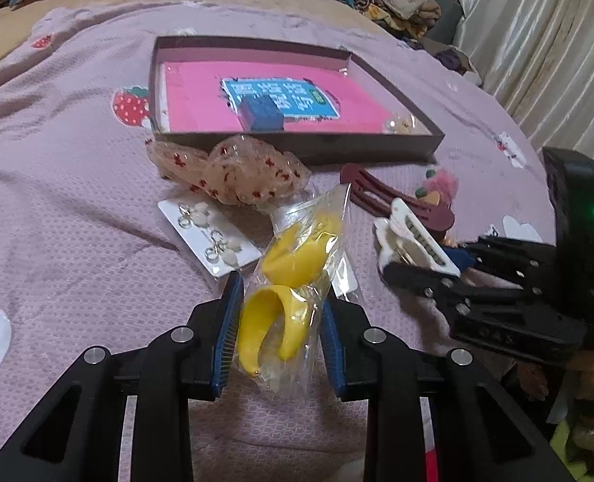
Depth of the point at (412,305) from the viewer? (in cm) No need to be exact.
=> 20 cm
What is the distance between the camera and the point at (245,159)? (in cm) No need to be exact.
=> 14 cm
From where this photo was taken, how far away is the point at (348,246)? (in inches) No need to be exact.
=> 8 in
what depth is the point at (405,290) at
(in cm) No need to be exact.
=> 21 cm
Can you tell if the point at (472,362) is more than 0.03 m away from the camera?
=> yes
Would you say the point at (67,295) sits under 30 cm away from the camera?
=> yes
